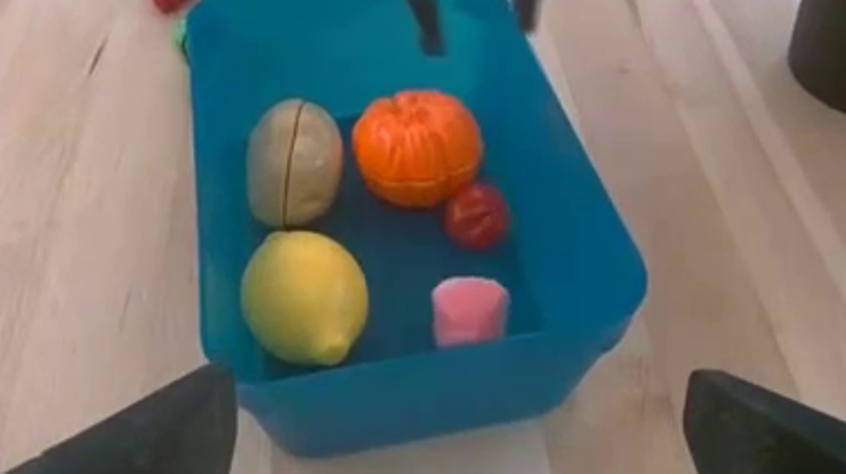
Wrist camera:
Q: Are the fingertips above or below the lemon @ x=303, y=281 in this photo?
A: Below.
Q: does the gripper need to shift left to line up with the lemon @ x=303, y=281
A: Yes.
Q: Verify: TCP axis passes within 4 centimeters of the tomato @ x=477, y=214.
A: Yes.
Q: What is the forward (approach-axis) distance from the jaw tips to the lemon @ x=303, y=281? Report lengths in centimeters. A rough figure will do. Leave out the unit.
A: 13
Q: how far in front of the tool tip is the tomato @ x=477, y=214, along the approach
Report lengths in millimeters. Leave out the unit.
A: 182
